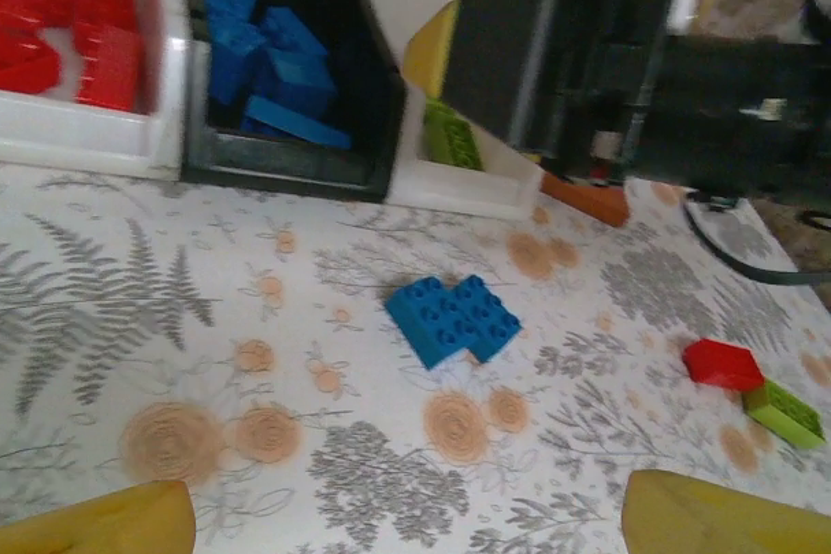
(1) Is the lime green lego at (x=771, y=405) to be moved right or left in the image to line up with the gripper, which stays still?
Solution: left
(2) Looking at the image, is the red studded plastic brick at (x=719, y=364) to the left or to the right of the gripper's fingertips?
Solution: right
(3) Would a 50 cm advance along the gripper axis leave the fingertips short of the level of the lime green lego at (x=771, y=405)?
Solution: no
